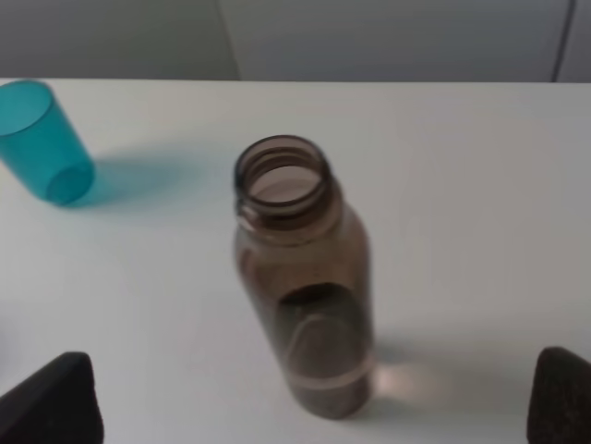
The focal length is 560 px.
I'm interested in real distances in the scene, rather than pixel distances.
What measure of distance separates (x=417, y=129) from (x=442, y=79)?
0.185 metres

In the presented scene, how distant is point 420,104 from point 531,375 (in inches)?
10.99

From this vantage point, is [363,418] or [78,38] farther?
[78,38]

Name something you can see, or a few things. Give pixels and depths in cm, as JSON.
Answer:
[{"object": "bottle", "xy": [305, 277], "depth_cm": 25.4}, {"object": "teal cup", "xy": [42, 139], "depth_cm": 47.2}]

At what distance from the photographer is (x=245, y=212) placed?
237 millimetres

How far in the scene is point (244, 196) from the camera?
9.19 inches

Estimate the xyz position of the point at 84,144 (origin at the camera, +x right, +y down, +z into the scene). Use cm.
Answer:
(-21.4, -7.9, 57.0)

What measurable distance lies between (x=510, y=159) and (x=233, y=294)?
0.900 ft

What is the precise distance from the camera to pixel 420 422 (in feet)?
1.264

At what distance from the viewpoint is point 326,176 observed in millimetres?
235

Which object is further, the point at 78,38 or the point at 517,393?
the point at 78,38

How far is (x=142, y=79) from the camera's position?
2.611ft

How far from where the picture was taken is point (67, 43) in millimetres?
756

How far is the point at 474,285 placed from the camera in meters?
0.440

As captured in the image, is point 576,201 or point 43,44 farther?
point 43,44

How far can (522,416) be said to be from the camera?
1.249 feet

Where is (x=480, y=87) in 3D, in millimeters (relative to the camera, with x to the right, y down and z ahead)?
(182, -135, 564)

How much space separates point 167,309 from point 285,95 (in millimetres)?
255
